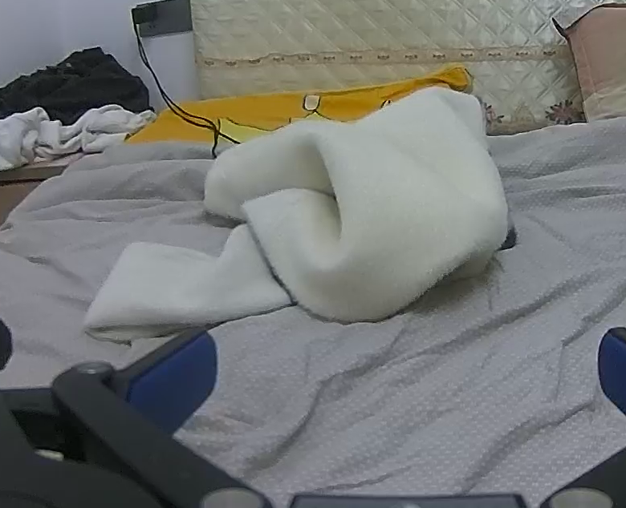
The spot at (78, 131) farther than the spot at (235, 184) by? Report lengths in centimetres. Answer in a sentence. The front-to-back separation from the spot at (235, 184) back to the spot at (78, 131) is 45.8 centimetres.
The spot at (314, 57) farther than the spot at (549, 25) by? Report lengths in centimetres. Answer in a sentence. The front-to-back separation from the spot at (549, 25) back to the spot at (314, 57) is 16.3 centimetres.
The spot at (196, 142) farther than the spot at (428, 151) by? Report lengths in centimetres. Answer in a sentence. The front-to-back separation from the spot at (428, 151) back to the spot at (196, 142) is 35.9 centimetres.
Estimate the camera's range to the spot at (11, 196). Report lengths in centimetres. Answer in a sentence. The estimated depth of the spot at (11, 196) from the camera is 120.7 centimetres.
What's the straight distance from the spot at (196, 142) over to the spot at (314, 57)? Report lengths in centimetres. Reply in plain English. Straight-line distance, the spot at (196, 142) to the spot at (314, 57): 41.7 centimetres.
